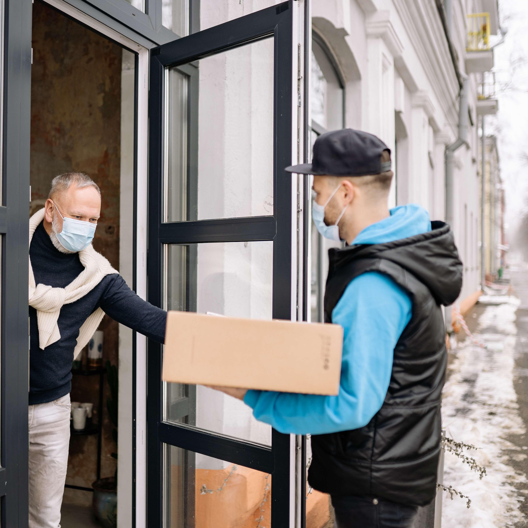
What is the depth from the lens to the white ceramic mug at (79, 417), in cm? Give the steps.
Edge pixels: (78, 406), (80, 430)
Real size across the view ≈ 18.2 cm
Size in pixels = sqrt((80 - 78)^2 + (430 - 406)^2) = 24 px
Focal length ≈ 520 px
Distance = focal length * real size / size in pixels = 520 * 18.2 / 24 = 394.3 cm
